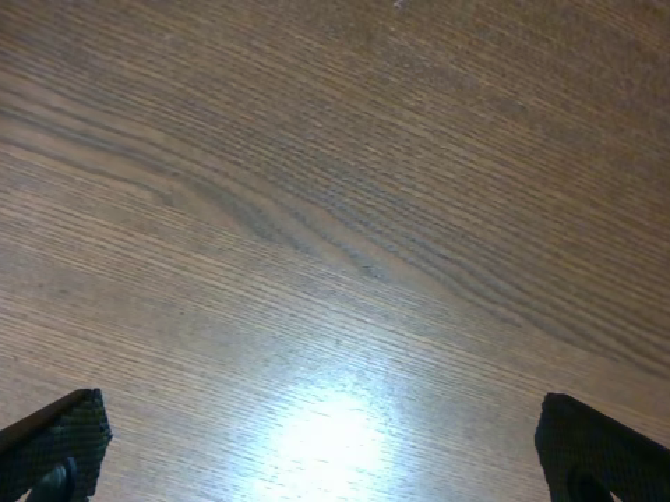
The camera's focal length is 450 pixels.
camera depth of the surface at x=215, y=392: 0.216 meters
camera depth of the surface at x=591, y=156: 0.207 meters
camera depth of the surface at x=517, y=378: 0.233 meters
camera depth of the surface at x=547, y=339: 0.229 meters
camera depth of the surface at x=420, y=373: 0.226 meters
camera depth of the surface at x=168, y=405: 0.215 meters
